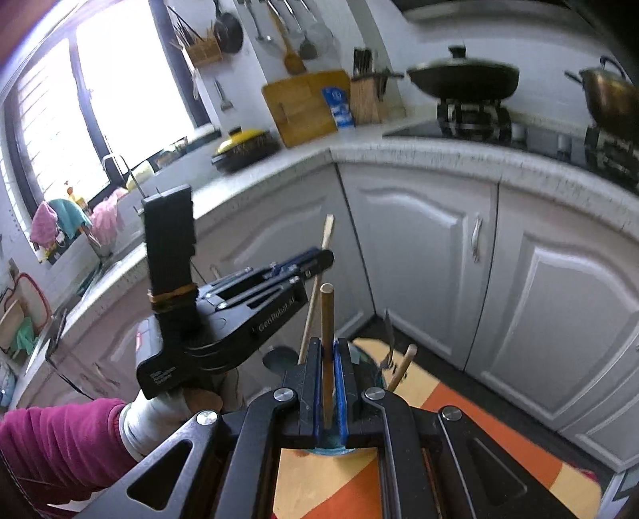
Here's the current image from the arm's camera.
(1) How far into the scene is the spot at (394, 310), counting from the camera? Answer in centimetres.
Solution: 90.1 centimetres
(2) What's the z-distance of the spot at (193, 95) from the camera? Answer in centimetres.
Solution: 76.2 centimetres
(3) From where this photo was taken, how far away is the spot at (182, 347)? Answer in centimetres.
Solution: 11.7 centimetres
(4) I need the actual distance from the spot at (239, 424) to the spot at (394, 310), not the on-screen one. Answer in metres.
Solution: 0.889 metres
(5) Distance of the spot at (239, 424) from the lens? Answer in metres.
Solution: 0.067 metres
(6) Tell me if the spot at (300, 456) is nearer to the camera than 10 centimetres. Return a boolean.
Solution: false
